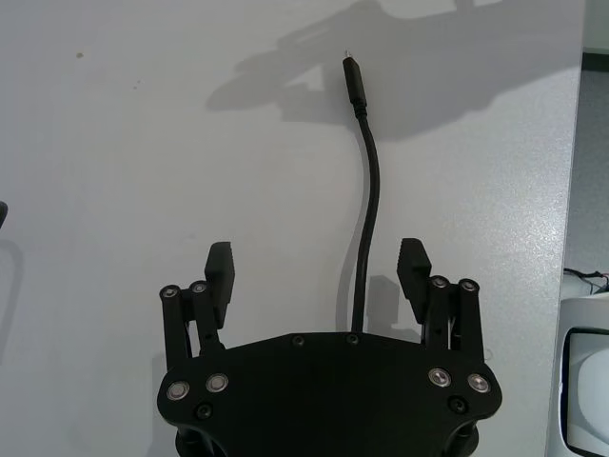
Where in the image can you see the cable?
(371, 210)

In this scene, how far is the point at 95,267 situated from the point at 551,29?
29.5 centimetres

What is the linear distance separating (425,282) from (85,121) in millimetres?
242

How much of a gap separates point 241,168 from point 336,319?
10.1cm

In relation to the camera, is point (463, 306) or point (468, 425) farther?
point (463, 306)

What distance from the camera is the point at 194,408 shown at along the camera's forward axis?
9.4cm

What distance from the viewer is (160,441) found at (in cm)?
16.9

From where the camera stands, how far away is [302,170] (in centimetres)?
20.9

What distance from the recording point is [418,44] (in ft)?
0.75

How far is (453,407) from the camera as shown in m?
0.10

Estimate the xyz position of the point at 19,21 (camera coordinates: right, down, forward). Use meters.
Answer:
(-0.235, -0.174, 0.307)

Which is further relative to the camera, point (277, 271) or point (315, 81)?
point (315, 81)

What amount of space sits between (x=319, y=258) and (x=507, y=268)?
0.288ft

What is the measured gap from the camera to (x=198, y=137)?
0.23 m

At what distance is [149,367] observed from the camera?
7.20 inches

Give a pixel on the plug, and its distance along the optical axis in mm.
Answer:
(352, 75), 220 mm

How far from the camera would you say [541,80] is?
0.20 m

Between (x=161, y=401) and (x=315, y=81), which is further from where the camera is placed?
(x=315, y=81)

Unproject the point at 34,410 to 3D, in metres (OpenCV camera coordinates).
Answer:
(-0.134, 0.088, 0.184)
